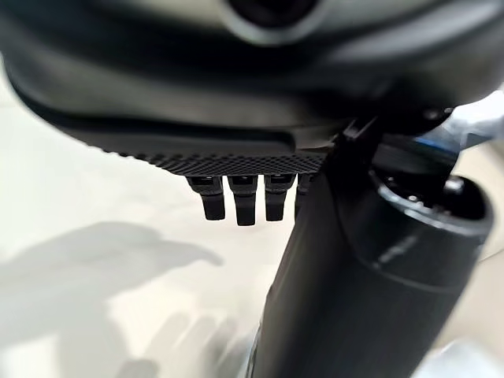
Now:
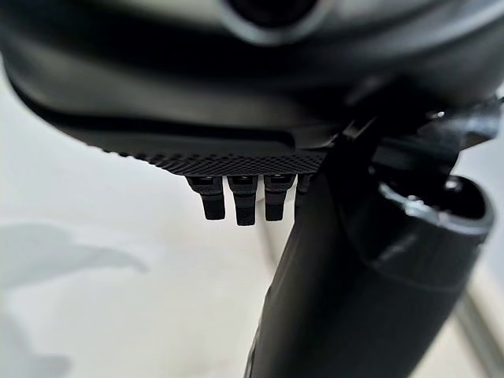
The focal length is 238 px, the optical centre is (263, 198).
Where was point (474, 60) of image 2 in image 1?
on the gripper
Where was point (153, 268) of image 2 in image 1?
hidden
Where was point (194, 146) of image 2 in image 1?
on the gripper
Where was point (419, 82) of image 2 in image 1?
on the gripper
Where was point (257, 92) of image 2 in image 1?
on the gripper
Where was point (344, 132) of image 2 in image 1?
on the gripper
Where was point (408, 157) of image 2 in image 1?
on the gripper
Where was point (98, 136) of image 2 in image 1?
on the gripper
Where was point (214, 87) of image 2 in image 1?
on the gripper
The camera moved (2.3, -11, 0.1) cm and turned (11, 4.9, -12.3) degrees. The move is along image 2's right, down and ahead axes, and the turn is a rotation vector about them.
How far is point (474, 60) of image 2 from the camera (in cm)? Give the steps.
Match in image 1: it moves with the camera, so can't triangulate
Depth ≈ 4.6 cm
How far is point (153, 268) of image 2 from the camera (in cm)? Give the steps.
Match in image 1: hidden, so can't triangulate
Depth ≈ 32.9 cm
